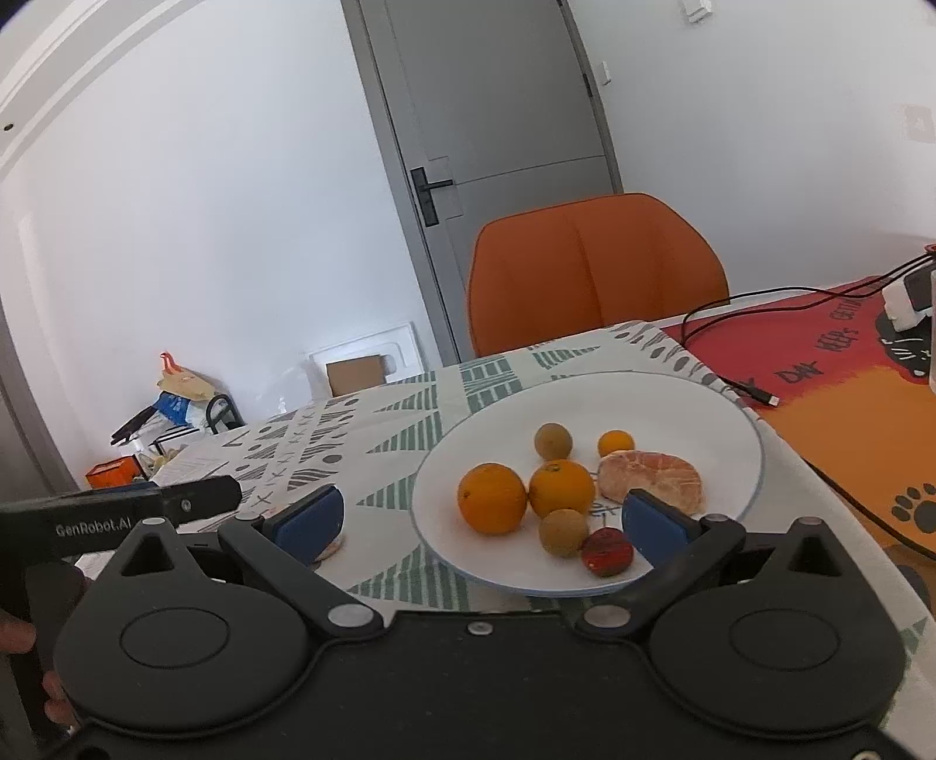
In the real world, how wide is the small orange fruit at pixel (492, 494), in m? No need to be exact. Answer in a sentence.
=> For the small orange fruit at pixel (492, 494), the width is 0.04m.
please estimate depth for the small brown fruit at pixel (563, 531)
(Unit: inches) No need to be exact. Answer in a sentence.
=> The depth of the small brown fruit at pixel (563, 531) is 8in.
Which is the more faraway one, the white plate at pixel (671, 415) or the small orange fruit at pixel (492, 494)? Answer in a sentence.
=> Comparing the white plate at pixel (671, 415) with the small orange fruit at pixel (492, 494), the object at greater depth is the white plate.
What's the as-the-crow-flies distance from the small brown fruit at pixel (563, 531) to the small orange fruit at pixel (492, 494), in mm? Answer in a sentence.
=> The distance separating the small brown fruit at pixel (563, 531) and the small orange fruit at pixel (492, 494) is roughly 45mm.
